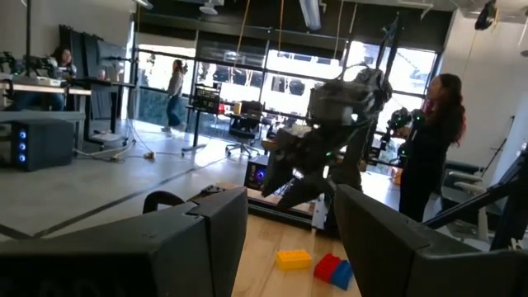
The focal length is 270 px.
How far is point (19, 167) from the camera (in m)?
2.584
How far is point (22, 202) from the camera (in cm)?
205.7
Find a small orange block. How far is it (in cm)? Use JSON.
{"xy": [292, 260], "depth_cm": 50.5}
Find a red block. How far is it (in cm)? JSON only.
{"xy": [327, 265], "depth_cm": 50.6}
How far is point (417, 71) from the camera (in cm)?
427.7
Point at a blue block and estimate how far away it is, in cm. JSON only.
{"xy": [341, 275], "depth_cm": 48.1}
